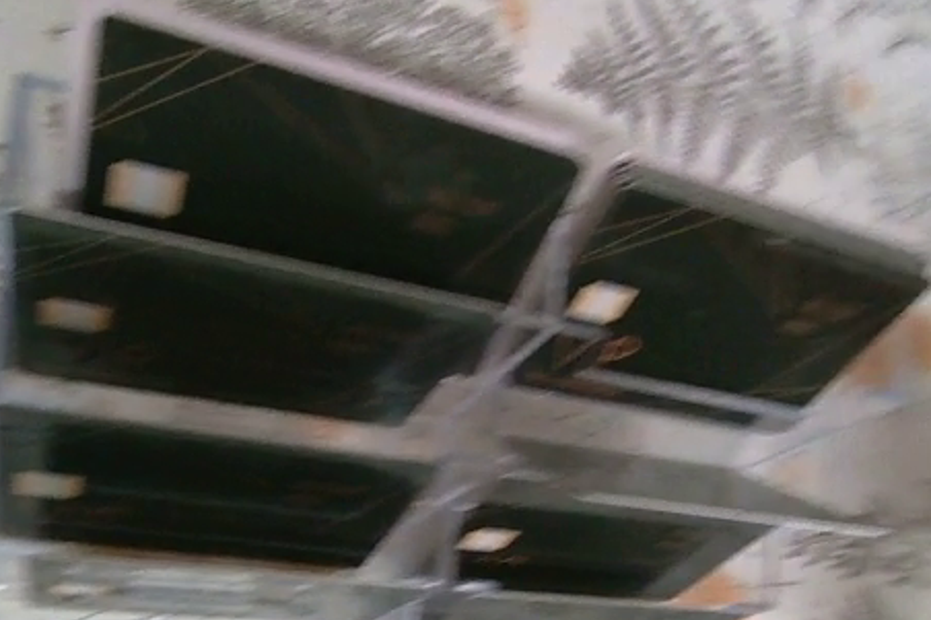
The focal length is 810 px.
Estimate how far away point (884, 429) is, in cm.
33.2
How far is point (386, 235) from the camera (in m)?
0.15
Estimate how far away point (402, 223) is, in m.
0.15
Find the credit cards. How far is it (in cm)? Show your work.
Position in the image: (305, 176)
Edges: (89, 113), (554, 214)
Size in the image = √((554 − 89)² + (214 − 113)²) = 476 px
Real size ≈ 8.3 cm
Distance = focal length × real size / size in the image = 810 × 8.3 / 476 = 14.1 cm
